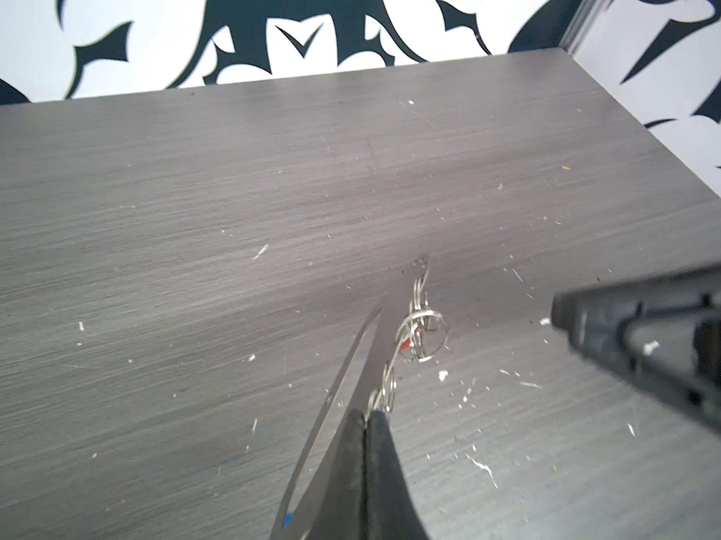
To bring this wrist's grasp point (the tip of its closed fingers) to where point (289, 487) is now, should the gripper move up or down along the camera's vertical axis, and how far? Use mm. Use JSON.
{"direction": "down", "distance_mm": 123}

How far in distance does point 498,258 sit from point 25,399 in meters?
0.499

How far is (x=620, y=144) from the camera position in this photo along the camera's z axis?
49.4 cm

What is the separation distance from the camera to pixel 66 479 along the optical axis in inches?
10.08

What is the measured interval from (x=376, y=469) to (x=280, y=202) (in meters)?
0.366

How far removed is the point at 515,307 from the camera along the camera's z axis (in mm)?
348

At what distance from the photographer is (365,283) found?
35.1 centimetres

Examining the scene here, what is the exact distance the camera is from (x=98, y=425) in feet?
0.899

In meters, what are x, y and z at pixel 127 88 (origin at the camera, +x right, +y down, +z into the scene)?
(-0.395, -0.289, 0.504)

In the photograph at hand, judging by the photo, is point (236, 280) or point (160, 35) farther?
point (160, 35)

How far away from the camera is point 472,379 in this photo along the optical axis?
309 mm

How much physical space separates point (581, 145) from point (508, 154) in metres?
0.134

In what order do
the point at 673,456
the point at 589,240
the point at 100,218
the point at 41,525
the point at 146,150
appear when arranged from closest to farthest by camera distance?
the point at 41,525
the point at 673,456
the point at 100,218
the point at 589,240
the point at 146,150

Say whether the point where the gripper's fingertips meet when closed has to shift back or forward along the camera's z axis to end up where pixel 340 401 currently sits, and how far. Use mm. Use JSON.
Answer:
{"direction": "forward", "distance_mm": 197}

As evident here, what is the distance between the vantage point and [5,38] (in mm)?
418

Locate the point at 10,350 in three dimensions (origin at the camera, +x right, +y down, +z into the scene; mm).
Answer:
(-338, 72, 298)

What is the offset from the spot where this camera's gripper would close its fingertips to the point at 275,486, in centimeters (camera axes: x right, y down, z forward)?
(-7.1, 12.2, 16.5)

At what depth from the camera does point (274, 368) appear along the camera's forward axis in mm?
303

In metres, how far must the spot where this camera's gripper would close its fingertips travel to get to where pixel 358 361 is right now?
0.218

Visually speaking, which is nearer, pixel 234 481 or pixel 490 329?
pixel 234 481

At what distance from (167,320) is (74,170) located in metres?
0.265

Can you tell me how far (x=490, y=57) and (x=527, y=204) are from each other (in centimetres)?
37.3

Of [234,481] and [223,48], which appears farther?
[223,48]

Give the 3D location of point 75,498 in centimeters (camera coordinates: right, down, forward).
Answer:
(-22.8, 17.1, 25.1)

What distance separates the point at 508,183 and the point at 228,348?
16.45 inches

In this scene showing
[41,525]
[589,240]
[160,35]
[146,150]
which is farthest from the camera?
[160,35]

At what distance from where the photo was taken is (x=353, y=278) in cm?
35.3
